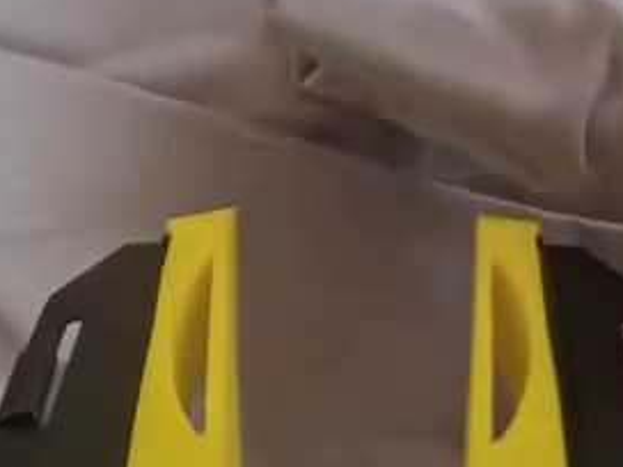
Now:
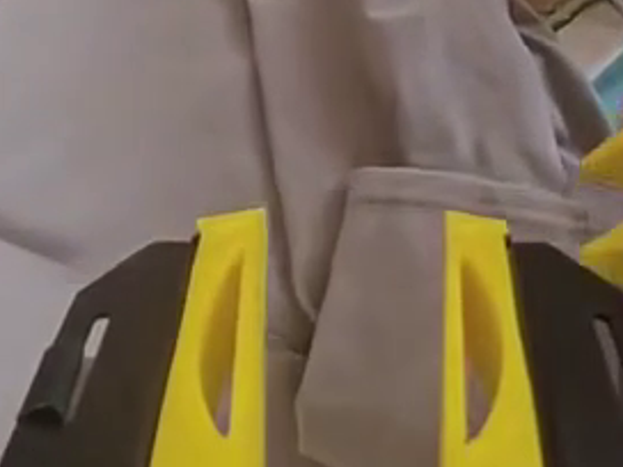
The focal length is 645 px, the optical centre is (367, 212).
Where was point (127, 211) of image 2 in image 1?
[136, 27]
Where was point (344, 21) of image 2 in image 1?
out of view
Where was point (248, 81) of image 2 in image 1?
out of view
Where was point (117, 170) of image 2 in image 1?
out of view
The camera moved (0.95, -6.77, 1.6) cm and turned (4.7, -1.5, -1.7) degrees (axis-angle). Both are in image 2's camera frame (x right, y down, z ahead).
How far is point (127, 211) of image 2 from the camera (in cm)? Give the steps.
Same point in image 1: (136, 27)
Lens distortion: too large to triangulate
Depth: about 28.1 cm
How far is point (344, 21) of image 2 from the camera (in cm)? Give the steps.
Same point in image 1: out of view, so can't triangulate
Depth: about 34.1 cm
